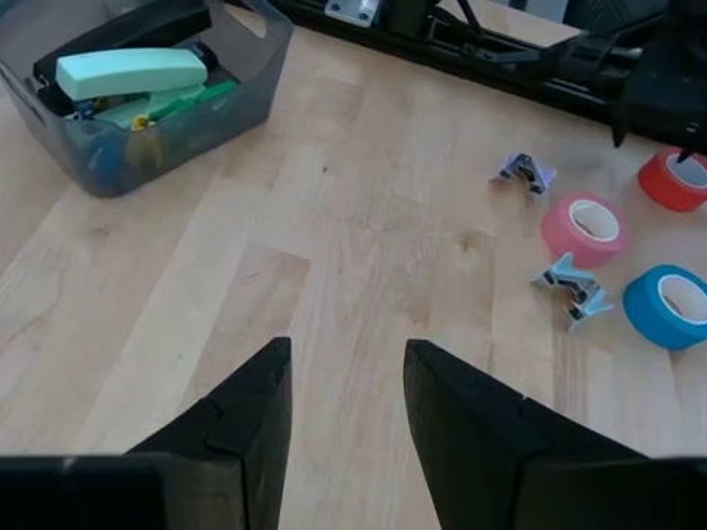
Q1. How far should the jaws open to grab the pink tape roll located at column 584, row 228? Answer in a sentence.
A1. The breadth of the pink tape roll located at column 584, row 228 is about 2.4 inches.

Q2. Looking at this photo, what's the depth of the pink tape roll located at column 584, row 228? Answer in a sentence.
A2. From where the picture was taken, the pink tape roll located at column 584, row 228 is about 15.2 inches away.

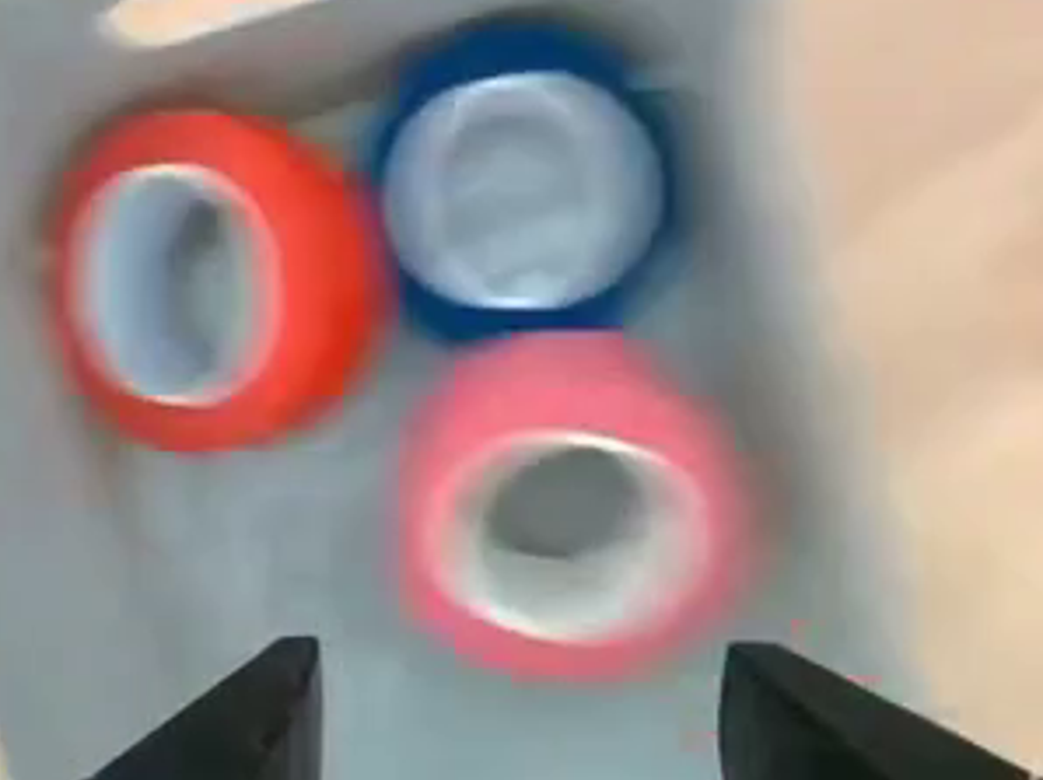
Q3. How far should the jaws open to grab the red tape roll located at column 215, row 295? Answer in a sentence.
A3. The breadth of the red tape roll located at column 215, row 295 is about 2.4 inches.

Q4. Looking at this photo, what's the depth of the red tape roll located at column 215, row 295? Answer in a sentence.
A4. From where the picture was taken, the red tape roll located at column 215, row 295 is about 9.1 inches away.

